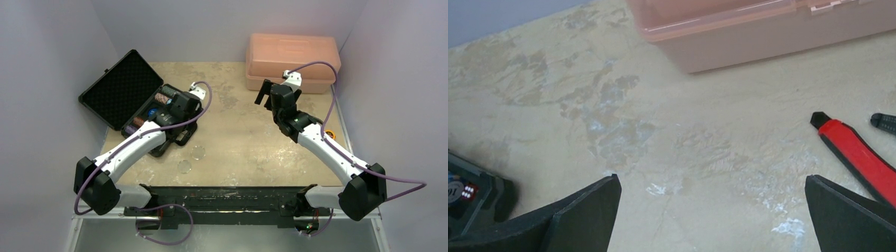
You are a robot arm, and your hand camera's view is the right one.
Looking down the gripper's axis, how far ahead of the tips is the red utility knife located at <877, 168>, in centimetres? 10.8 cm.
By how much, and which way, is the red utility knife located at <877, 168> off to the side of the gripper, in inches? Right 6.4 in.
